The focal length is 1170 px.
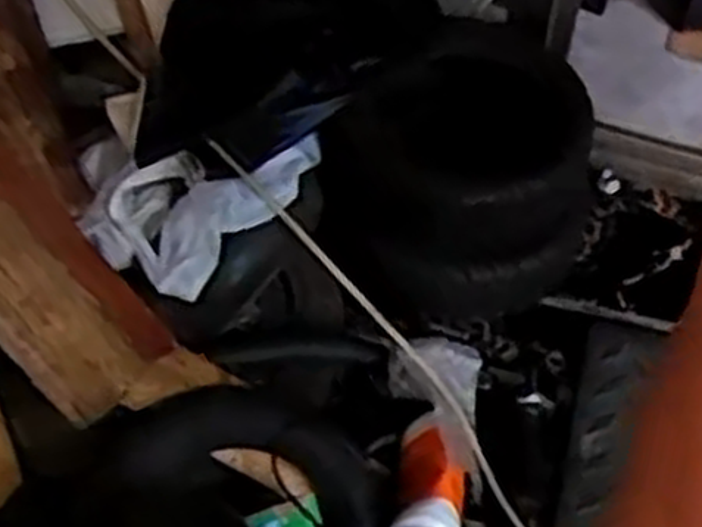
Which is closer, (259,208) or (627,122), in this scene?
(259,208)

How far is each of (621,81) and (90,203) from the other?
0.684m

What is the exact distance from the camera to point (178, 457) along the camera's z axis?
3.328 ft

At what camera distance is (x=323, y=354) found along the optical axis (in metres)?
1.089

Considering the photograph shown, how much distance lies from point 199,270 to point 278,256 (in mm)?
86

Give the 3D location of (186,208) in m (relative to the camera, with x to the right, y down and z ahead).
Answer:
(-0.145, -0.049, 1.039)

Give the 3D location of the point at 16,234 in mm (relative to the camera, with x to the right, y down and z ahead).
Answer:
(-259, -23, 922)

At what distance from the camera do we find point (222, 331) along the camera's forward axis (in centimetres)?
108.5

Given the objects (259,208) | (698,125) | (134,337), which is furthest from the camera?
(698,125)

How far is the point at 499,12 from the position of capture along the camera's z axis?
3.894 ft

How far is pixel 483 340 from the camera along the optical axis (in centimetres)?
119.9

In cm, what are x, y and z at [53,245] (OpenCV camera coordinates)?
(-23.3, -1.5, 93.2)

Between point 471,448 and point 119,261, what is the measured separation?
0.354 m

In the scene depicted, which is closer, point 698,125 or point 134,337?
point 134,337

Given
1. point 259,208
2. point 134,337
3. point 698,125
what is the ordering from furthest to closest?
point 698,125
point 259,208
point 134,337

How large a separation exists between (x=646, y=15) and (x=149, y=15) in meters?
0.688

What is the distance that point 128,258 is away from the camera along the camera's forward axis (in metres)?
1.042

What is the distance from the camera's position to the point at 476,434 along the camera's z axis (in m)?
1.075

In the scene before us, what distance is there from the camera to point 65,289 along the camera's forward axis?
92.8 centimetres

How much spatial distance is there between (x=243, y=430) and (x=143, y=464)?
0.294ft

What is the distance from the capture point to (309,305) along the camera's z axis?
1.131m

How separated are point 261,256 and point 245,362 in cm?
9.7

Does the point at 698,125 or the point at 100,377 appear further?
the point at 698,125
